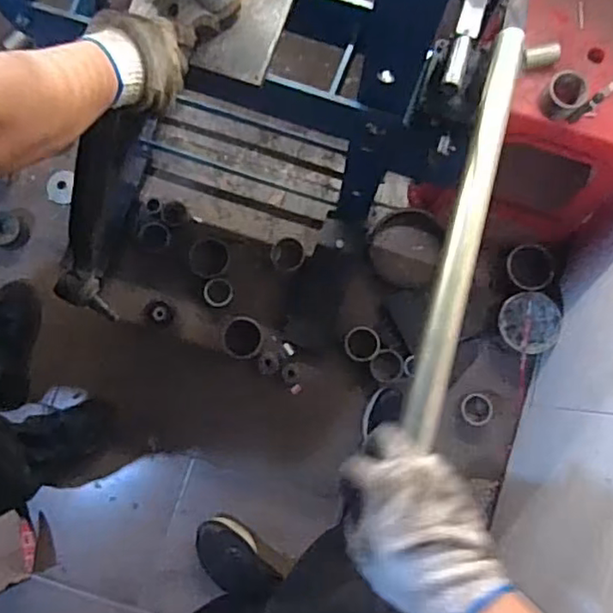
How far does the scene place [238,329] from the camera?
48.72 inches

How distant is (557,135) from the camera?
90.1cm

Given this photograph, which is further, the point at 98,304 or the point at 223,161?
the point at 223,161

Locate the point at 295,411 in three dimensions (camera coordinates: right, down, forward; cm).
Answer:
(-2.2, 21.5, 127.2)

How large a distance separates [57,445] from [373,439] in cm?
95.9

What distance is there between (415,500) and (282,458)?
33.07 inches

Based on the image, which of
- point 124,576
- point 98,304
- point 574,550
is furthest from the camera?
point 124,576

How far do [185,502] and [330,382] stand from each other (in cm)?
38.3

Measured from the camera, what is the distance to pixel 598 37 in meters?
0.91

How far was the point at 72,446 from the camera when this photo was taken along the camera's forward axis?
4.170ft

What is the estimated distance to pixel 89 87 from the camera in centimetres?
50.9

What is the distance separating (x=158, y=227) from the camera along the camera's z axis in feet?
4.23

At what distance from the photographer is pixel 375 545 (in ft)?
1.46

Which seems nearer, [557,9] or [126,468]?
[557,9]

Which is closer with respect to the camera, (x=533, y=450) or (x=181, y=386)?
(x=533, y=450)

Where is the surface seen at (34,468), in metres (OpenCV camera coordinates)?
(-0.537, 0.319, 1.237)

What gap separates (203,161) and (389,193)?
409 millimetres

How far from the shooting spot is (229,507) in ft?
4.12

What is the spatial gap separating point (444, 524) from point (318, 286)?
86.0cm

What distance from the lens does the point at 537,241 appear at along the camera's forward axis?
1.23 m

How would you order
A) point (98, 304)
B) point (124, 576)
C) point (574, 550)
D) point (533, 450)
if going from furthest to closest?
point (124, 576) → point (533, 450) → point (574, 550) → point (98, 304)

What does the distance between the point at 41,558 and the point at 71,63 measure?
1.05m

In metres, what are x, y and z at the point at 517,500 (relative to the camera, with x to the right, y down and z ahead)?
(0.377, 0.347, 1.110)
